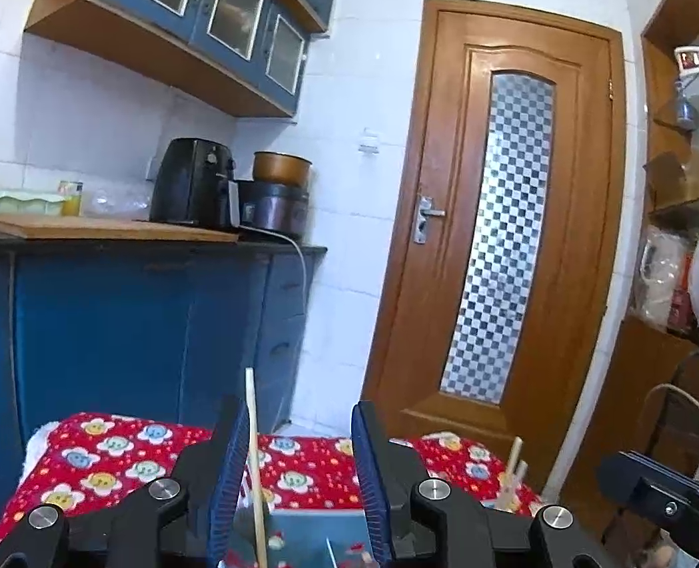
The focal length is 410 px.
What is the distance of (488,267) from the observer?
58.45 inches

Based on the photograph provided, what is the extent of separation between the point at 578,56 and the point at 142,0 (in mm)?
1551

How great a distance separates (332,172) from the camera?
5.342 feet

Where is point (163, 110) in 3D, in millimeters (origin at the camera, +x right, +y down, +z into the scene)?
(-657, -643, 1296)

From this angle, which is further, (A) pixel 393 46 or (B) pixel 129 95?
(A) pixel 393 46

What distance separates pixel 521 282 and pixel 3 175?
1706mm

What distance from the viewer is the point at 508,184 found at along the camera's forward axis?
4.739 feet

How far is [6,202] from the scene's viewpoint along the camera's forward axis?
0.729 metres

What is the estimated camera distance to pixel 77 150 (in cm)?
98.9

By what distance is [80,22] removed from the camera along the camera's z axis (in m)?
0.711

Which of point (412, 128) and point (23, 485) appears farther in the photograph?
point (412, 128)

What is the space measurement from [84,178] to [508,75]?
156.6 cm

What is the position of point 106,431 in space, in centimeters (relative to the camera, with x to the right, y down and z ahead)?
(-27.8, 17.1, 39.5)

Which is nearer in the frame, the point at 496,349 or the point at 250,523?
the point at 250,523

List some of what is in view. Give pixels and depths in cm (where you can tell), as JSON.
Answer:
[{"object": "thin wooden chopstick", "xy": [257, 481]}, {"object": "red flowered cloth", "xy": [100, 468], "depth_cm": 32.8}, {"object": "wooden door", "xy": [500, 248], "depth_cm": 146.8}]

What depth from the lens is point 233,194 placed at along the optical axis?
120.3cm

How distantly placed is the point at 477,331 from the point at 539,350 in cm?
25.7

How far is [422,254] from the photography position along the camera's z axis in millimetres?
1544
